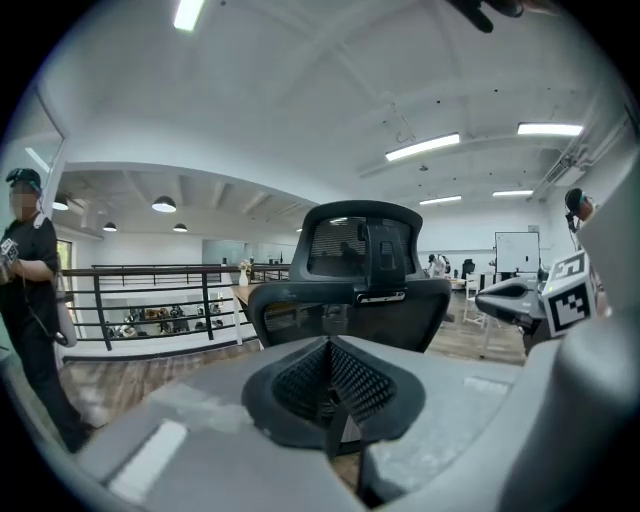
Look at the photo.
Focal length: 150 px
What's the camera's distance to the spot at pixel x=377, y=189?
Approximately 161.1 in.
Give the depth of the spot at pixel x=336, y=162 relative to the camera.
I'd estimate 120.0 in.
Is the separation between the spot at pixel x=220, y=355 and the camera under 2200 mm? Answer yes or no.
yes
